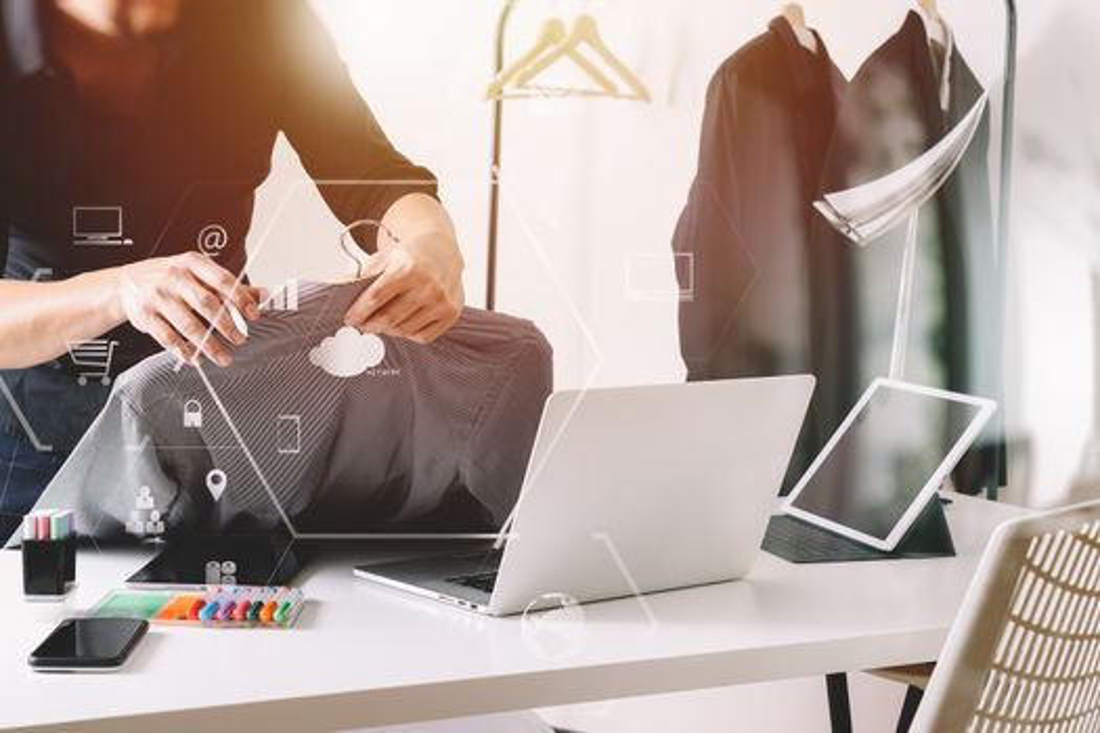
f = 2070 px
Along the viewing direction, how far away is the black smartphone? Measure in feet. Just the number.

5.4

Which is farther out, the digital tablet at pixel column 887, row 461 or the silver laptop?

digital tablet

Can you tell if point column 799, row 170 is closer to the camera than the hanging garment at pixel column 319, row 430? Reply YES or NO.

NO.

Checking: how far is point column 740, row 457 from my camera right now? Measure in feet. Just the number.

6.1

